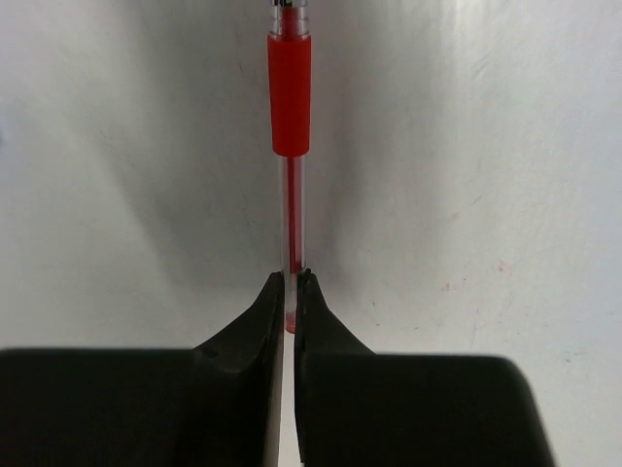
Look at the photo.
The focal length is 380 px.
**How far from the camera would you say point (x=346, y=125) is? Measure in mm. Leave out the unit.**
116

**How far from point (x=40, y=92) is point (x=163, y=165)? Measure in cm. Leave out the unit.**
4.1

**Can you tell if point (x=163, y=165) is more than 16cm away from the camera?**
no

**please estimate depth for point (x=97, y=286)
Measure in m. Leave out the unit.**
0.167

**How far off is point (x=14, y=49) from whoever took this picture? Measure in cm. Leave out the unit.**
10.7

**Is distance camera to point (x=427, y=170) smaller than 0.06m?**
no

